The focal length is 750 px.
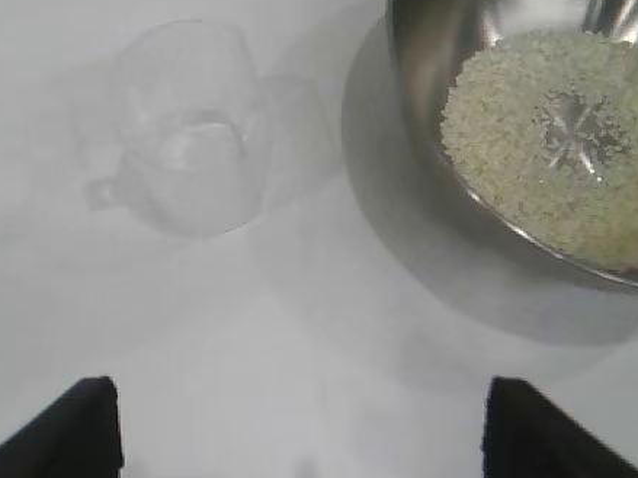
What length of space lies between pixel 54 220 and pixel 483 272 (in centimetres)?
20.3

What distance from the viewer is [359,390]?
33.3cm

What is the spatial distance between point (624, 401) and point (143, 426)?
0.215 m

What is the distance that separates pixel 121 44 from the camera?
385mm

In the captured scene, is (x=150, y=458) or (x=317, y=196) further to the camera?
(x=317, y=196)

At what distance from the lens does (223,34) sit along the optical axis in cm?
38.7

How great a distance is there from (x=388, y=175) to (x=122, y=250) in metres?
0.133

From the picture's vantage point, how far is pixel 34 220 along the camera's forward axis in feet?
1.142

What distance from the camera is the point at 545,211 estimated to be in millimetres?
362

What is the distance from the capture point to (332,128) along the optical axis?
14.88 inches

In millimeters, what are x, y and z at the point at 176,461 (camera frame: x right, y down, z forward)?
(-60, 94, 316)

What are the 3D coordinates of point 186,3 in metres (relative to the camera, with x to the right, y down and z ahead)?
(-0.069, -0.123, 0.397)

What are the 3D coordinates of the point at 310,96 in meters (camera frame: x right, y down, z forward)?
(-0.004, -0.072, 0.383)

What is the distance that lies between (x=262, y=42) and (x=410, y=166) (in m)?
0.101

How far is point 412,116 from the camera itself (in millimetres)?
308

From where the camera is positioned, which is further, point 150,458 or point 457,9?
point 457,9

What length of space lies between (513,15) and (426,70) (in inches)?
2.34

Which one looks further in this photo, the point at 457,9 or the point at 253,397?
the point at 457,9

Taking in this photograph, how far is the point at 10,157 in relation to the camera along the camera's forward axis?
35.8 cm

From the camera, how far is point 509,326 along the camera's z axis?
1.147ft

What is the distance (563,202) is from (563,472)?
0.956ft
